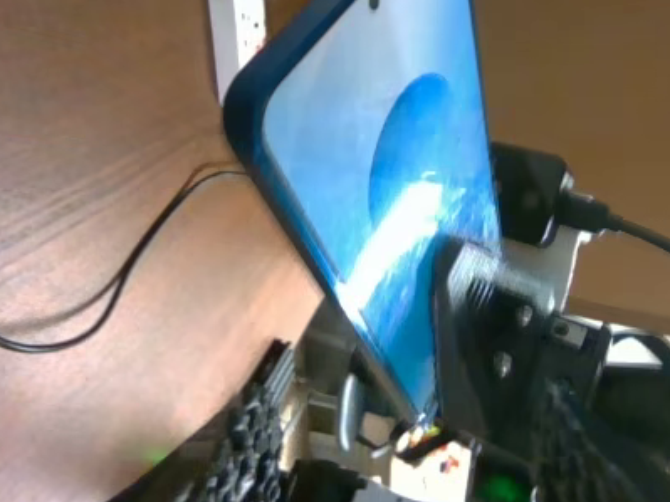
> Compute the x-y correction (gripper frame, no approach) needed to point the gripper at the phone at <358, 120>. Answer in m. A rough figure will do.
0.01 metres left; 0.04 metres up
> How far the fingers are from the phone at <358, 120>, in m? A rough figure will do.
approx 0.06 metres
